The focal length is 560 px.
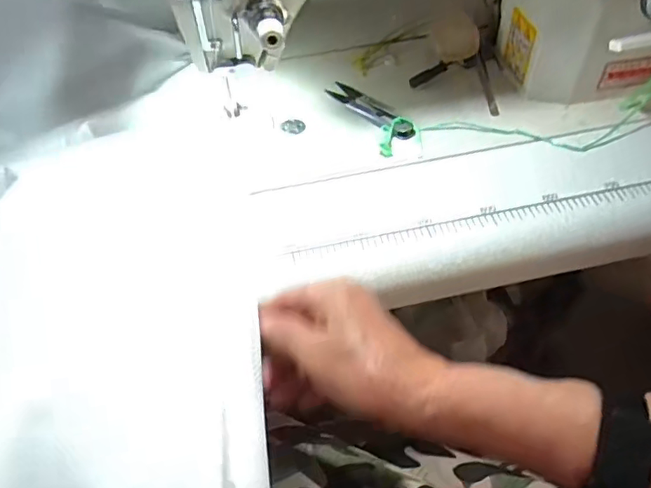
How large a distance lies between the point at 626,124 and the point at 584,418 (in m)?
0.27

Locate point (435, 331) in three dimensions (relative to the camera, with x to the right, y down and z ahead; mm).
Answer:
(112, 89, 571)

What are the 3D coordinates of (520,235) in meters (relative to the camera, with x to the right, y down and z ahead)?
(0.140, -0.006, 0.401)

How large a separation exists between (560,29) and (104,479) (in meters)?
0.44

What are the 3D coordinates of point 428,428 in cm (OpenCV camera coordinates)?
(5.3, 9.5, 28.6)

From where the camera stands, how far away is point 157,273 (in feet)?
1.19

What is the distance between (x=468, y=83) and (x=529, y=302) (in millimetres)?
608

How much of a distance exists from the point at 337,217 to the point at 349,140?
86 mm

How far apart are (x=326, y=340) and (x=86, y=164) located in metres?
0.23

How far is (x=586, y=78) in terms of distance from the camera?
0.45m

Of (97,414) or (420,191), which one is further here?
(420,191)

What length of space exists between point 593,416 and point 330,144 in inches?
11.32

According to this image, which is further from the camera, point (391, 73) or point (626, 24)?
point (391, 73)

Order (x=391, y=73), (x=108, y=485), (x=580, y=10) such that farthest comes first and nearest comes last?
(x=391, y=73) > (x=580, y=10) > (x=108, y=485)

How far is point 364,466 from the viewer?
43.8 cm

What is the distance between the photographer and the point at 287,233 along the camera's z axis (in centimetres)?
40.5

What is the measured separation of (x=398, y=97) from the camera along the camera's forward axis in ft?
1.63

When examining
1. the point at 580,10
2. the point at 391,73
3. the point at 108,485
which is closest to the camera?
the point at 108,485

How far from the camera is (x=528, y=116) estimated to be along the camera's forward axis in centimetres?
47.2

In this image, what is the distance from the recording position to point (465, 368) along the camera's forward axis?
0.29m

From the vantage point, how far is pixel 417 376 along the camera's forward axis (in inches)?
11.35

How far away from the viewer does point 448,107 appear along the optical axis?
0.49 metres

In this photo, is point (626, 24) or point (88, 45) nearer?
point (626, 24)
